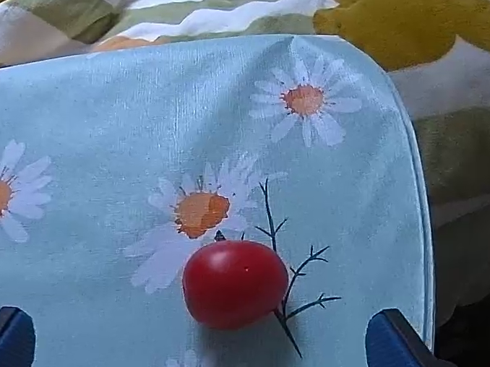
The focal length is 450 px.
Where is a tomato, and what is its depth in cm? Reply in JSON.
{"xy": [234, 283], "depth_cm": 13.7}
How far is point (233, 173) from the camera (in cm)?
18.5
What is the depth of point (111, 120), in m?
0.209
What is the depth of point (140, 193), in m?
0.185
